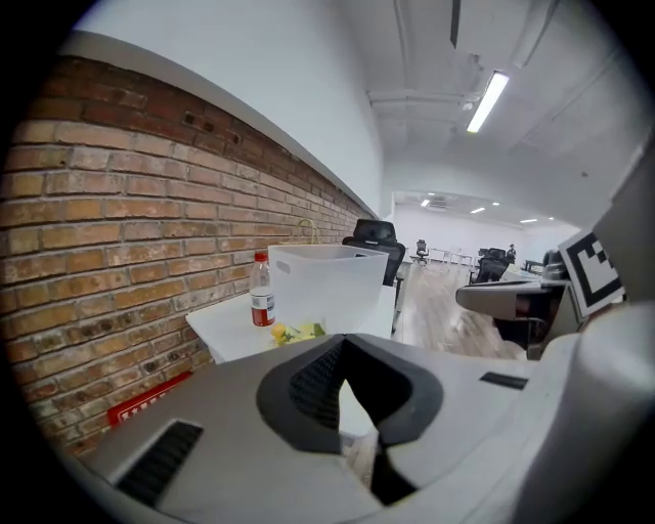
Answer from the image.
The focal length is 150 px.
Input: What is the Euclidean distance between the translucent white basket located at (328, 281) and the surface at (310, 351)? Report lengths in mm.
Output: 241 millimetres
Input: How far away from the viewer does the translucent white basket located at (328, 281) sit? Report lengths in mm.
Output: 323 millimetres
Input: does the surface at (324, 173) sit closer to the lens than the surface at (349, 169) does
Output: yes
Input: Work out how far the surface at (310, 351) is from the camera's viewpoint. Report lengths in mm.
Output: 82 millimetres
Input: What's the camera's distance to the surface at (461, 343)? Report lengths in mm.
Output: 1352 millimetres
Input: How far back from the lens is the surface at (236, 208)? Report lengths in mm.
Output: 516 millimetres
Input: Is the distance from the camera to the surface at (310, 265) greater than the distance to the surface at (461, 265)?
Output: no
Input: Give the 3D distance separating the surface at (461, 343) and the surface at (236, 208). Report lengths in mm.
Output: 2325 millimetres
